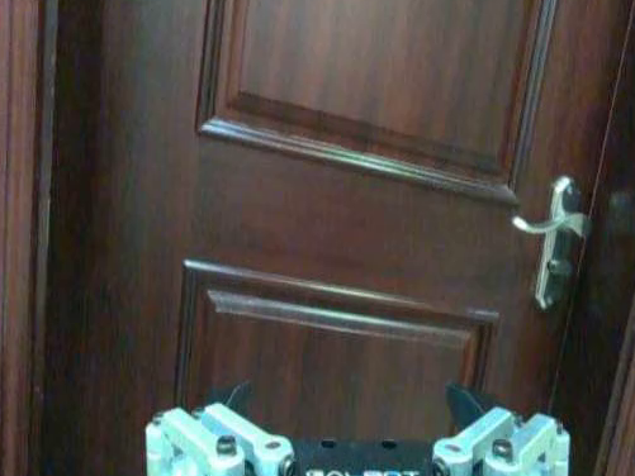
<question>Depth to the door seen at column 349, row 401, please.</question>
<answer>roughly 589 millimeters</answer>
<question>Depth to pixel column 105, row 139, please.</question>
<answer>roughly 492 millimeters</answer>
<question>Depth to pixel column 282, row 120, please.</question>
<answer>roughly 528 millimeters</answer>
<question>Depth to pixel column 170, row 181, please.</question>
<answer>roughly 520 millimeters</answer>
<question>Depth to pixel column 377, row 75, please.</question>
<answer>roughly 535 millimeters</answer>
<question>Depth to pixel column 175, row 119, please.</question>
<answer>roughly 511 millimeters</answer>
